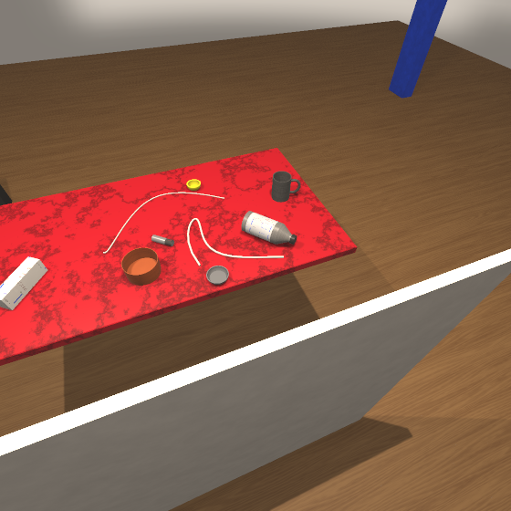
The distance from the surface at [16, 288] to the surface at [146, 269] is 333 millimeters.
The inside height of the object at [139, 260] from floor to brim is 44 millimeters.
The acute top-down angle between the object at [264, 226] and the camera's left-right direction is 29 deg.
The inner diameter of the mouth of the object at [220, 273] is 60 millimeters.
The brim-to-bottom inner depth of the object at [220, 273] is 14 millimeters.
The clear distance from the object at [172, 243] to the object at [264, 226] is 217 millimeters.
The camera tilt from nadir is 40 deg.
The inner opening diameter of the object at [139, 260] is 98 millimeters.
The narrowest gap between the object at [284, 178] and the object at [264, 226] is 138 millimeters.
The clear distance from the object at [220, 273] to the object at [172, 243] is 162 millimeters.
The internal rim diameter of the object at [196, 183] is 42 millimeters.
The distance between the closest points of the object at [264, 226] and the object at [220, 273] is 153 millimeters.
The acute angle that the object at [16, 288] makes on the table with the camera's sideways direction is 75 deg.
